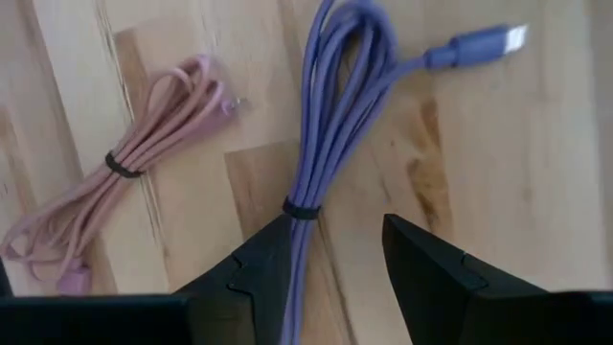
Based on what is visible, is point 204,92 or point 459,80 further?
point 204,92

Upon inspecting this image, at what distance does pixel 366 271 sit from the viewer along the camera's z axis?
4.83 inches

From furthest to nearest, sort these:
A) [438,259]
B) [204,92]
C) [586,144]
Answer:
[204,92] → [586,144] → [438,259]

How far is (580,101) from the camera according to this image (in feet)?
0.302

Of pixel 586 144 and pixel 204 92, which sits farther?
pixel 204 92

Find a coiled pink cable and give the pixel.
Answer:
[145, 158]

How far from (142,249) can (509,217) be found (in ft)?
0.539

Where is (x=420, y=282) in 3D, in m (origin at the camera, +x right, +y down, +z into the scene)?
(0.027, 0.027, 0.077)

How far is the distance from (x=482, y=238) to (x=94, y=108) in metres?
0.180

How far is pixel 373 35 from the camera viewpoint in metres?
0.101

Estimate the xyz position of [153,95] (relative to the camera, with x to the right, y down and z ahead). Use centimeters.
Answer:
(-7.1, -3.5, 13.8)

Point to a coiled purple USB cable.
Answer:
(330, 126)

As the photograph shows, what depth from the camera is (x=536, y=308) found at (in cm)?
4.2

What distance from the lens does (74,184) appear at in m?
0.165

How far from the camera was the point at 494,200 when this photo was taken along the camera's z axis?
10.4 cm

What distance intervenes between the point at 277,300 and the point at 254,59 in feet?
0.291

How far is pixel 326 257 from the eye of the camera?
12.7 centimetres

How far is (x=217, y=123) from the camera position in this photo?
0.122 meters

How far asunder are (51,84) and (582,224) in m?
0.235
